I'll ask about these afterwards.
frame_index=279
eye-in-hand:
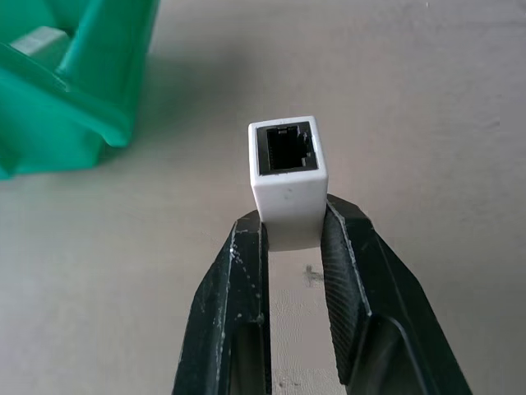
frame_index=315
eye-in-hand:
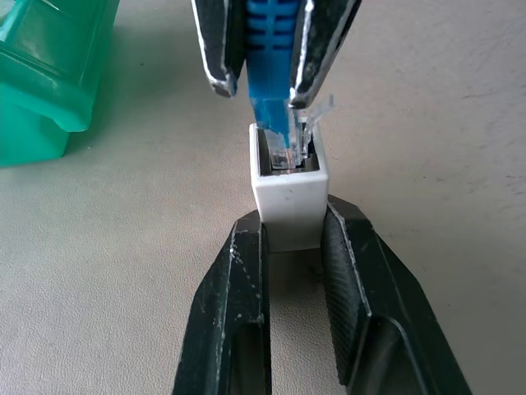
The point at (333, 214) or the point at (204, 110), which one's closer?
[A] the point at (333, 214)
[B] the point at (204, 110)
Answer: A
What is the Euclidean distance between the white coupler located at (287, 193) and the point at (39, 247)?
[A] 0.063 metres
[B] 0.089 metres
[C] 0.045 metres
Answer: B
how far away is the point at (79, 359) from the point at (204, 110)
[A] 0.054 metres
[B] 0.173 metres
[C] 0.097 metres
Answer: C
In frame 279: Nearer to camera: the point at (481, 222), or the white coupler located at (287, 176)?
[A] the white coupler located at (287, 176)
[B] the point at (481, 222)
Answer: A
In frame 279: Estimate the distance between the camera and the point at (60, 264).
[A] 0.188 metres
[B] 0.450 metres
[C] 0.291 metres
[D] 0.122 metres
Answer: D
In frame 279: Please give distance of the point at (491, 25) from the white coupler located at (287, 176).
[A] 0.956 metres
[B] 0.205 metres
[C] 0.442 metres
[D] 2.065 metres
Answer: B
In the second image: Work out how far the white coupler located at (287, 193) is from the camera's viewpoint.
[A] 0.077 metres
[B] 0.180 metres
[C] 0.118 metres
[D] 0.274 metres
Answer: A
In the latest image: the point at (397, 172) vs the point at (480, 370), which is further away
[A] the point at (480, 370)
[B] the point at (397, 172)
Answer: B
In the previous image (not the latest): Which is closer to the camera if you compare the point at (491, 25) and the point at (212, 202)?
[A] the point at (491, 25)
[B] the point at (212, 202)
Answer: B
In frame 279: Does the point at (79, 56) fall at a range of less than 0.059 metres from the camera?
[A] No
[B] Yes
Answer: A
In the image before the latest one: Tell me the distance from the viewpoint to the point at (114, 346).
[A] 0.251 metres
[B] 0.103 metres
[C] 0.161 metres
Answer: B
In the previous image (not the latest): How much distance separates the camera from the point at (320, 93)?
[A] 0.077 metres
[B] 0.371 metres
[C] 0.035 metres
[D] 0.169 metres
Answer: D
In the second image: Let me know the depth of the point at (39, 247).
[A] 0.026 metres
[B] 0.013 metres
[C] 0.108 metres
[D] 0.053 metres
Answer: C
